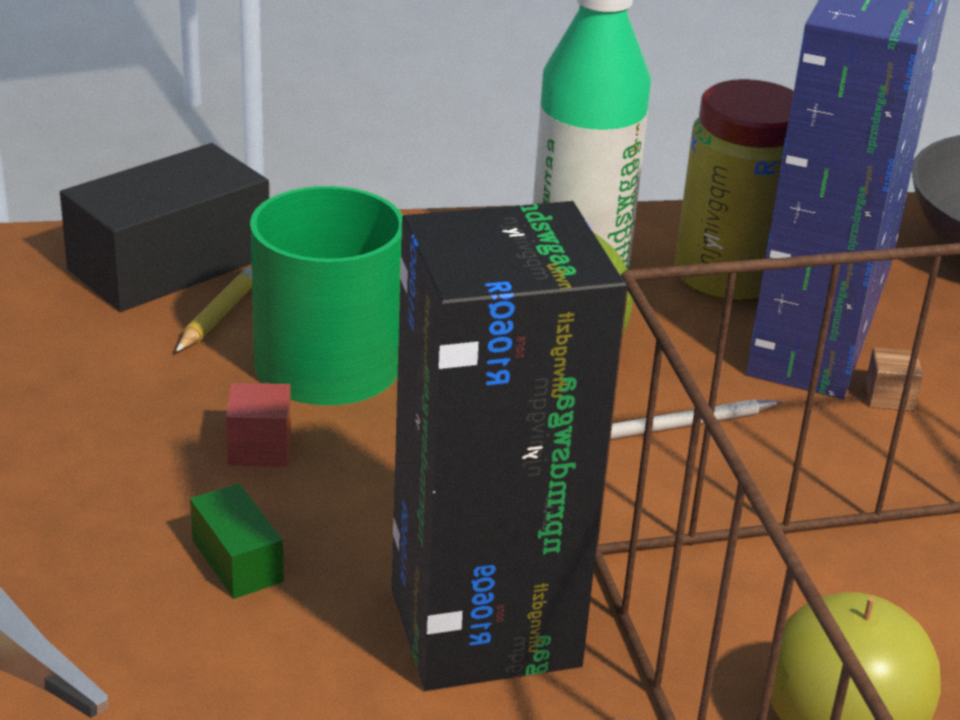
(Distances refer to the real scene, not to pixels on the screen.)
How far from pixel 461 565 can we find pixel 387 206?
265 mm

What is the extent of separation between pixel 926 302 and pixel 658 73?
238.2 centimetres

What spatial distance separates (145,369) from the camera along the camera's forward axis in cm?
90.3

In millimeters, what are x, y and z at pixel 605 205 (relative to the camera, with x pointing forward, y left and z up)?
(946, -70, 86)

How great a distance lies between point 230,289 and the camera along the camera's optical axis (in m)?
0.954

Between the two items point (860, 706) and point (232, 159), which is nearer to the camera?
point (860, 706)

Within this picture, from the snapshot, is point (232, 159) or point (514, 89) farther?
point (514, 89)

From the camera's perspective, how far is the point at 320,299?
84.8 cm

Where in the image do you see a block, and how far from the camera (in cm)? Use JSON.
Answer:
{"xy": [237, 540], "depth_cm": 75.3}

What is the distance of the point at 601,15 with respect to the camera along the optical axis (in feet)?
2.954

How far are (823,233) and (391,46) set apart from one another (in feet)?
7.671

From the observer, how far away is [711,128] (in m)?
0.939

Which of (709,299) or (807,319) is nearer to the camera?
(807,319)

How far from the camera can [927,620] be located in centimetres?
76.9

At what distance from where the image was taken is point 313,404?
88.4cm

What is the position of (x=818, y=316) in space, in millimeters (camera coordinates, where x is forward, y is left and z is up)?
(891, -178, 23)

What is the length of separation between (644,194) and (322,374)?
1872 millimetres

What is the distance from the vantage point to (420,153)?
277.2cm
